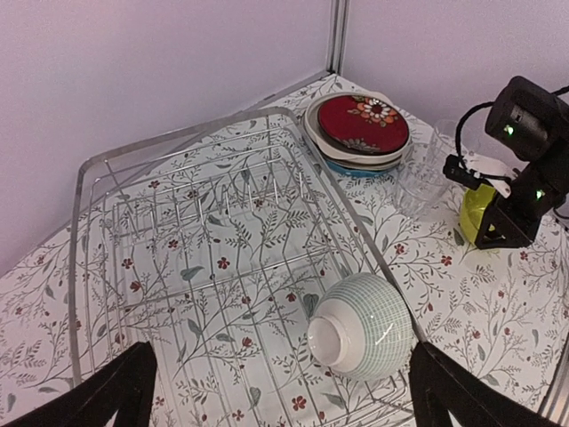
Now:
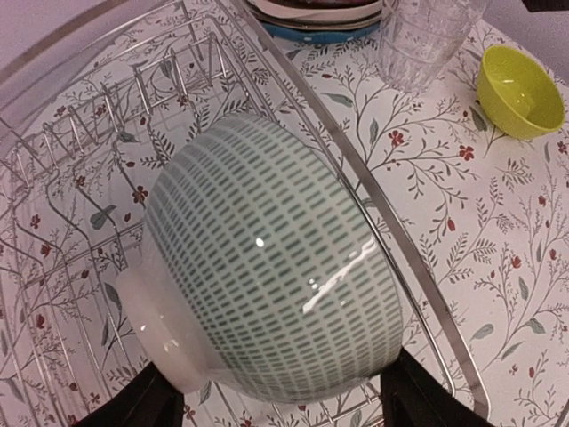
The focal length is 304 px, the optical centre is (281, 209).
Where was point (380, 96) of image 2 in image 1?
[392, 219]
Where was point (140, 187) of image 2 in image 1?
[223, 258]
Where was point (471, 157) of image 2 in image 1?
[449, 263]
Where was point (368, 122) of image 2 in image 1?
[382, 236]
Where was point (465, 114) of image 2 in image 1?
[449, 233]
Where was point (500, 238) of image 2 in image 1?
[465, 318]
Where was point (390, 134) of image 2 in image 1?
[395, 246]
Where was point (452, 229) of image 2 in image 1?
[431, 309]
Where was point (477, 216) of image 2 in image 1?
[449, 303]
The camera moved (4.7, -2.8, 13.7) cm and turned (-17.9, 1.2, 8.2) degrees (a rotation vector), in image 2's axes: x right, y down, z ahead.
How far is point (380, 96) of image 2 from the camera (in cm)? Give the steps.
In image 1: (392, 219)
Lens distortion: too large to triangulate
Depth by eye ≈ 27.9 cm
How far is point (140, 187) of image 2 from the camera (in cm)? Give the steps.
In image 1: (223, 258)
Lens distortion: too large to triangulate
Depth by eye ≈ 26.1 cm
